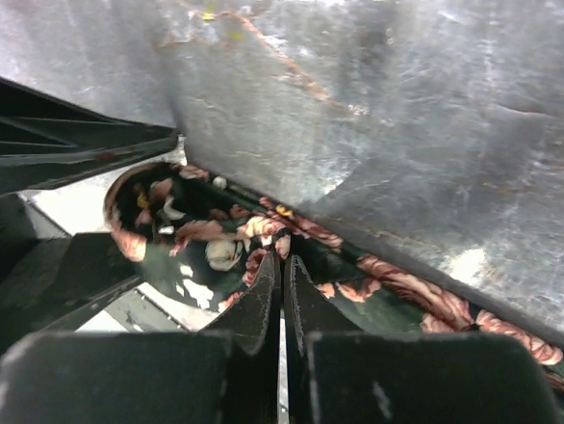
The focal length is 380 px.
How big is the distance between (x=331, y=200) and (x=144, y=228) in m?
0.077

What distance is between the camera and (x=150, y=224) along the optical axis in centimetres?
15.7

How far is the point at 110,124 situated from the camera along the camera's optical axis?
0.150m

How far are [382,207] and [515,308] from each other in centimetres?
4.9

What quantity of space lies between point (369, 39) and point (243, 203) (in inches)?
3.23

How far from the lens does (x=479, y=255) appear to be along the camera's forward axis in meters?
0.108

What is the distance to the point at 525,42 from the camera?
0.074 meters

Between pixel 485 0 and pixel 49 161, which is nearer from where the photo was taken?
pixel 485 0

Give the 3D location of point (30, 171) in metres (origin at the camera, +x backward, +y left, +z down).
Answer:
(-0.125, 0.083, -0.014)

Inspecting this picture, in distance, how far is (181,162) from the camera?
6.79 inches

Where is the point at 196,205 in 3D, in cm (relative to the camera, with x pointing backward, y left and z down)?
(-16.4, 3.7, -0.3)

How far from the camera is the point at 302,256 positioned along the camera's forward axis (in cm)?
14.5

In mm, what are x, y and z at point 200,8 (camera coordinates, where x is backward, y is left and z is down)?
(-119, 26, -65)

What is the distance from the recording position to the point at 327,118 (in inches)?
4.44

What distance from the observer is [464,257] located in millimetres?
111

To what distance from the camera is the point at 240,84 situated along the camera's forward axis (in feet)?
0.415

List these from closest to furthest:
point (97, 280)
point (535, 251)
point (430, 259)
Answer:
point (535, 251)
point (430, 259)
point (97, 280)

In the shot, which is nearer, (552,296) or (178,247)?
(552,296)

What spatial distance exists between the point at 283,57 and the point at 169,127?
6.7 centimetres

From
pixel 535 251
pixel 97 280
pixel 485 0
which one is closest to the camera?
pixel 485 0

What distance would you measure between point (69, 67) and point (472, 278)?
0.202m

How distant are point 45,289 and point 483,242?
0.567 ft
